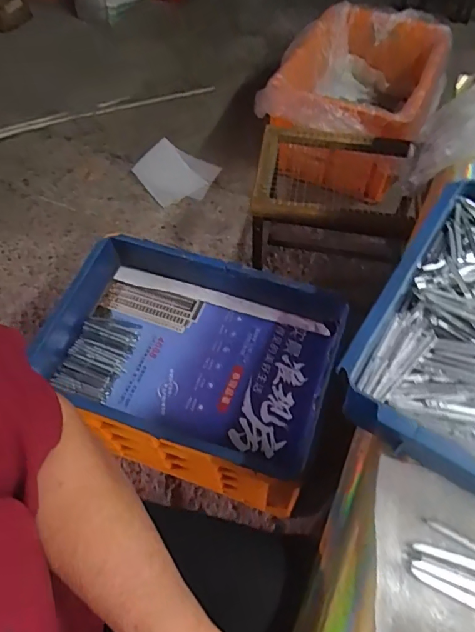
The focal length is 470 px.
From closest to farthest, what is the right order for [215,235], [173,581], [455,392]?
[173,581]
[455,392]
[215,235]

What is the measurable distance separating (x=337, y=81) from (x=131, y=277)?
0.909m

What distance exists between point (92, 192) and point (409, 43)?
0.896m

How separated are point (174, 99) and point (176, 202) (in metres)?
0.336

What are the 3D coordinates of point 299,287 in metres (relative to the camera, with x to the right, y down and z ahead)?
(0.095, -0.044, 0.729)

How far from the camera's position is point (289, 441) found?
67.6 centimetres

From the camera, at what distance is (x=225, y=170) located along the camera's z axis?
117.8 cm

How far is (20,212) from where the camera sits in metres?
1.154

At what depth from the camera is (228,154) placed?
1266 mm

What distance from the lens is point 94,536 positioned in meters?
0.295

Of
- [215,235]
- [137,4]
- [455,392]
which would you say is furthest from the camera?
[137,4]

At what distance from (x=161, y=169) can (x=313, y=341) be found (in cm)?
70.0

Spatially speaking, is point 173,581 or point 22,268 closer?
point 173,581

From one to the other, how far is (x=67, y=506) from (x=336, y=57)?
4.190ft

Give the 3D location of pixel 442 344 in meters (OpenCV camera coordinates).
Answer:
(0.179, 0.024, 0.417)

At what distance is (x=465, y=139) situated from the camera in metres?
0.580

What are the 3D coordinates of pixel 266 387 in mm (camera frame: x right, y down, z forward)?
(43, 108, 719)

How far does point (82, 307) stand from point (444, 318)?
1.765 ft

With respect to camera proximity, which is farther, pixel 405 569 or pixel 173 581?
pixel 405 569

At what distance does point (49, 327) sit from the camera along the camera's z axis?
74.1 centimetres

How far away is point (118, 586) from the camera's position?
28.5cm

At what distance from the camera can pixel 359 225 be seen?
2.849 feet
